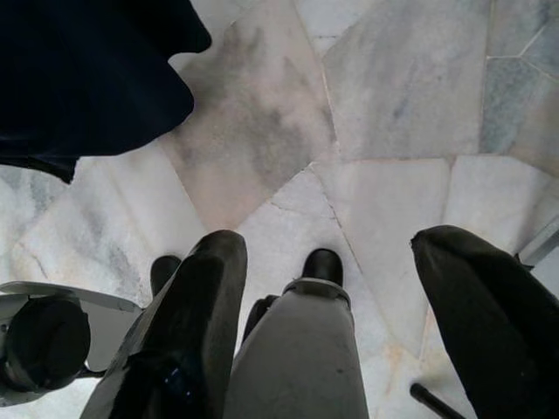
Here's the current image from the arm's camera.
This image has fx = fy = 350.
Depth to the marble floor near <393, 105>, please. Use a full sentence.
The range from the camera to the marble floor near <393, 105> is 610 millimetres.
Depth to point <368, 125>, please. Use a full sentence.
The range from the camera to point <368, 125> is 615 millimetres.
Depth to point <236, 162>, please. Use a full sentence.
The range from the camera to point <236, 162> is 642 millimetres.
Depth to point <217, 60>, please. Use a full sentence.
The range from the camera to point <217, 60> is 650 millimetres.
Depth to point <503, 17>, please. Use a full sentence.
The range from the camera to point <503, 17> is 596 millimetres.
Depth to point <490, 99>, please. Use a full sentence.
The range from the camera to point <490, 99> is 594 millimetres.
